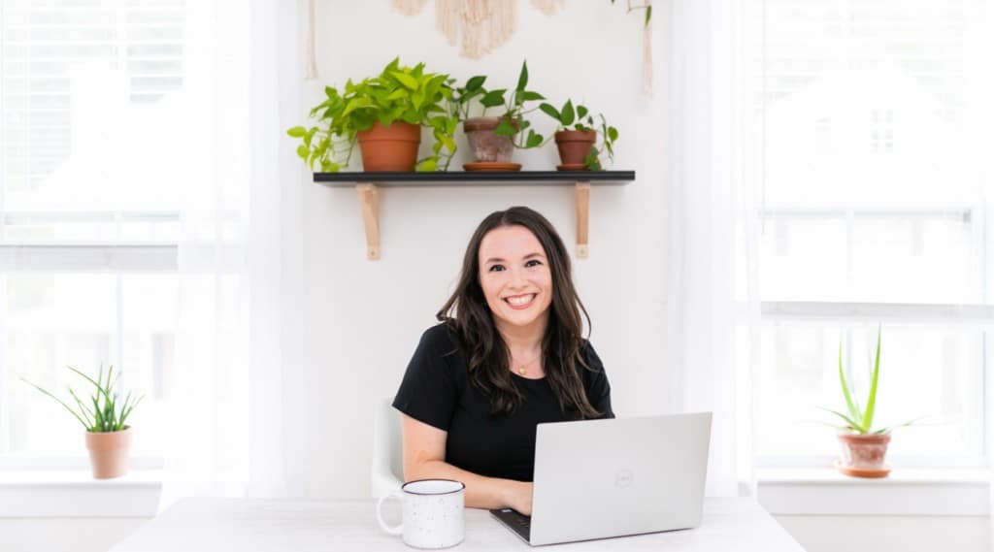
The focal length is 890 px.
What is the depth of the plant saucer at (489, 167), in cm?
244.7
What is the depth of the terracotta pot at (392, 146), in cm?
244.9
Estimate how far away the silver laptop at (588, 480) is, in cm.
142.0
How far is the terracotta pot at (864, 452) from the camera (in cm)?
262.9
